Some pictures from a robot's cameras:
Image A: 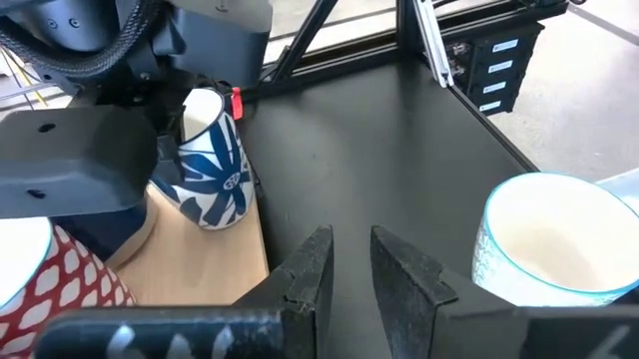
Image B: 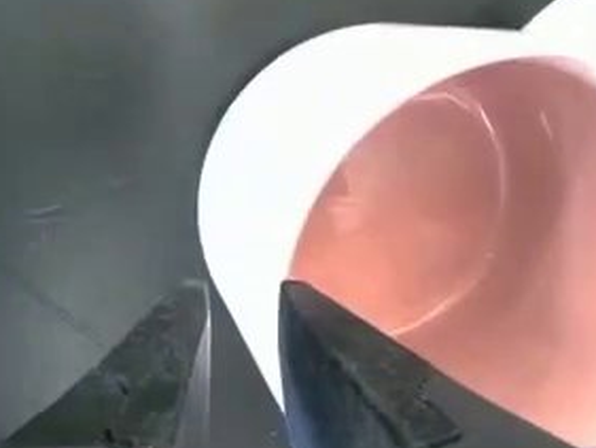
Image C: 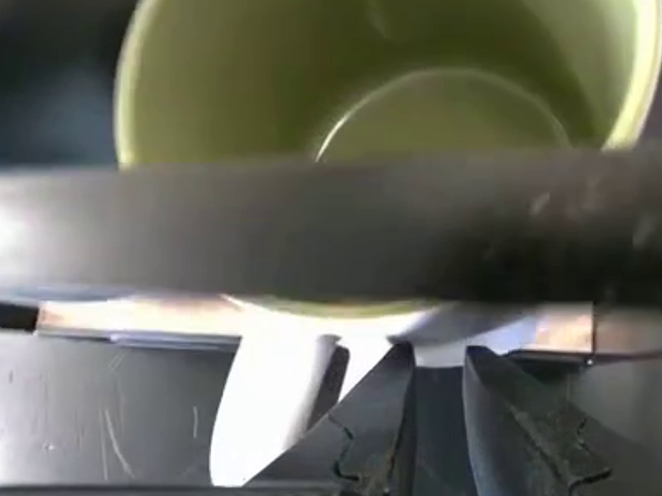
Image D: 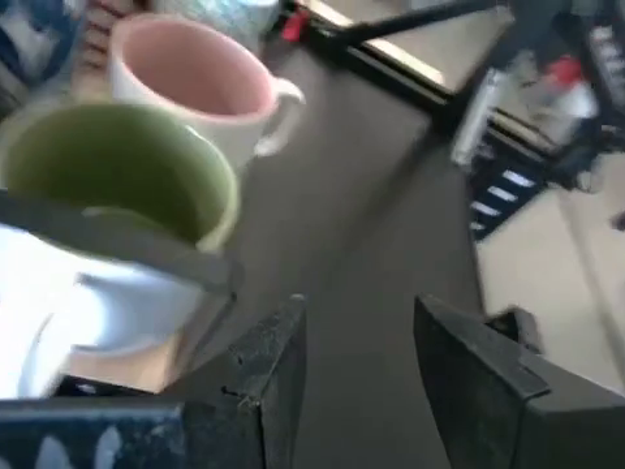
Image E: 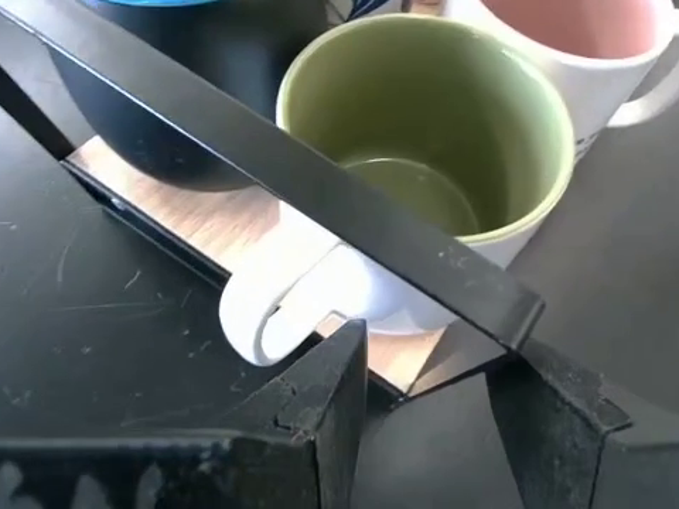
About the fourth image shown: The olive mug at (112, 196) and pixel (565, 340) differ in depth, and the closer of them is the olive mug at (112, 196).
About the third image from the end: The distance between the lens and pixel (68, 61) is 112 mm.
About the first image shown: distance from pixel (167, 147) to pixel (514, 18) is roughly 577 mm
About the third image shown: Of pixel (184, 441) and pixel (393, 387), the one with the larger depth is pixel (184, 441).
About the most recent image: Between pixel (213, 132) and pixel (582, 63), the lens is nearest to pixel (213, 132).
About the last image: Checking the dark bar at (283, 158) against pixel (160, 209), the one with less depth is the dark bar at (283, 158).
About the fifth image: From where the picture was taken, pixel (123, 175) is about 211 mm away.
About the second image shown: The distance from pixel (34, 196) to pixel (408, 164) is 107 mm.
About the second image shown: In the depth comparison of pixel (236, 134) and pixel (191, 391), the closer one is pixel (191, 391).
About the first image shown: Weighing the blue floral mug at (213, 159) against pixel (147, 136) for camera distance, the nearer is pixel (147, 136).
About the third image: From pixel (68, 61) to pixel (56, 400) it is 196 mm.
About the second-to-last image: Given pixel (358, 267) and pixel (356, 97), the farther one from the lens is pixel (356, 97).
